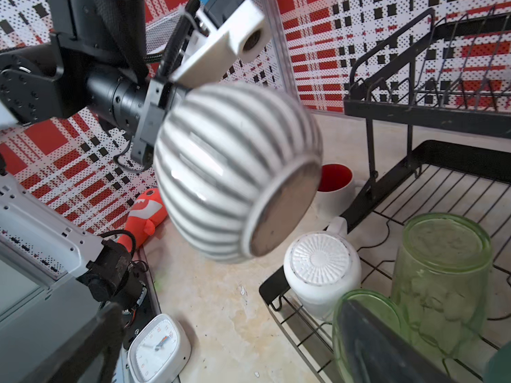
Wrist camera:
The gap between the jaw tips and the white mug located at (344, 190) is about 37.6 centimetres.
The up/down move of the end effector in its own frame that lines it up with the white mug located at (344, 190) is 9.2 centimetres down.
